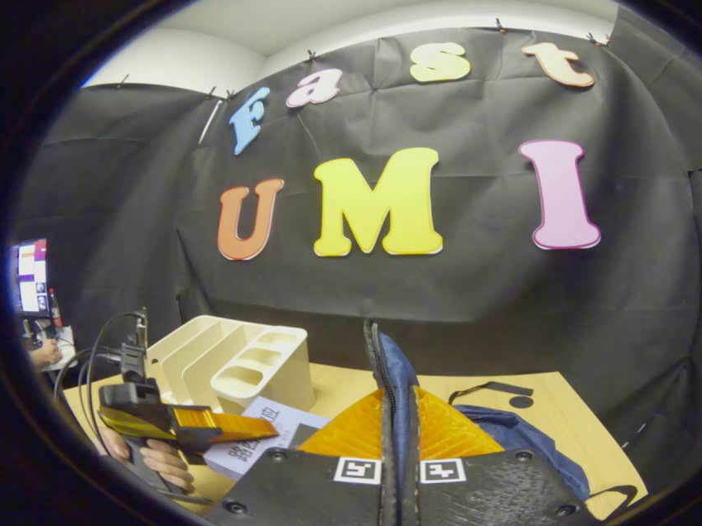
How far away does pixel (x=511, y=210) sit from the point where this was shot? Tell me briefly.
Roughly 50.8cm.

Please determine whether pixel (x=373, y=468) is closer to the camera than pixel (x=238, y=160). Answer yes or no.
yes

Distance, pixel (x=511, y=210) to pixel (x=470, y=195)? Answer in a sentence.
I'd say 10.0cm.

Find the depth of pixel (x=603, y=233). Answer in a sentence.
Pixel (x=603, y=233) sits about 39.9cm away.

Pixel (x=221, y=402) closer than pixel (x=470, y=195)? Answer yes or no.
yes

